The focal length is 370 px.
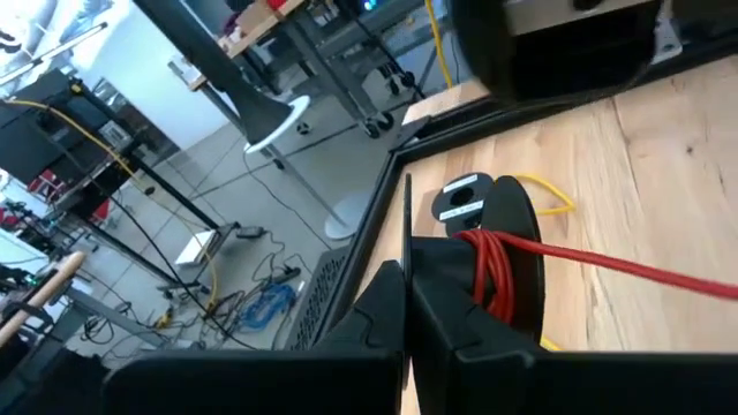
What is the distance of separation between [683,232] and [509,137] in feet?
0.731

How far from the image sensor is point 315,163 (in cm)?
298.0

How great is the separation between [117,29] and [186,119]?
1.340 m

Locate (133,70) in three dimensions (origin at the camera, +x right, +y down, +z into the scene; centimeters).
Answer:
(-323.4, -190.1, 500.5)

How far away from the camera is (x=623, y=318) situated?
242 mm

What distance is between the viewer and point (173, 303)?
105.19 inches

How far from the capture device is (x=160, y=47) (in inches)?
197.65

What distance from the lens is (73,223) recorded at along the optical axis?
7.214ft

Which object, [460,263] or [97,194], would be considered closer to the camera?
[460,263]

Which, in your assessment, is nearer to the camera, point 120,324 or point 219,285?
point 120,324

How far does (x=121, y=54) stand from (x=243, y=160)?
2534mm

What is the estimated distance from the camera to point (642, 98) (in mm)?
364

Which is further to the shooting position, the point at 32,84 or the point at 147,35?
the point at 147,35

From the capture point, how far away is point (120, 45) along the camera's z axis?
4856 millimetres

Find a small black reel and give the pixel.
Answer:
(524, 274)

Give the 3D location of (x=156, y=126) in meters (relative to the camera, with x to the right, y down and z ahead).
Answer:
(-3.068, -1.208, 5.270)

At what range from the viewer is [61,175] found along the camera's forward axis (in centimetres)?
201.1

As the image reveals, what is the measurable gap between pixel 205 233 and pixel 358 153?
4.067ft
